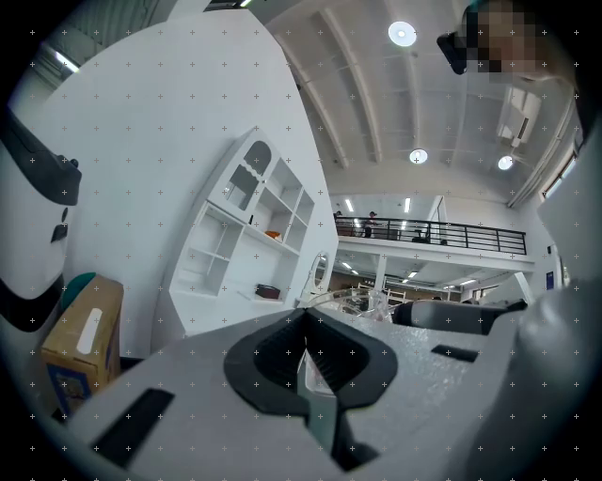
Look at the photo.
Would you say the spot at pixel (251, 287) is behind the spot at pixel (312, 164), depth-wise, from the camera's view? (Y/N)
N
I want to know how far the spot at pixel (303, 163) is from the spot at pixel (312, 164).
~21 centimeters
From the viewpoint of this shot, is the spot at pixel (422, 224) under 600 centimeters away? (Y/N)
Y
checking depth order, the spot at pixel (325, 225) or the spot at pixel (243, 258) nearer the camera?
The spot at pixel (243, 258).
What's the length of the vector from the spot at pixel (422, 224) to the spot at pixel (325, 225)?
About 333 centimeters.
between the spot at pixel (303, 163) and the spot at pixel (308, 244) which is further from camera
I think the spot at pixel (308, 244).
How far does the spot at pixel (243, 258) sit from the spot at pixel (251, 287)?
About 30 centimeters apart.
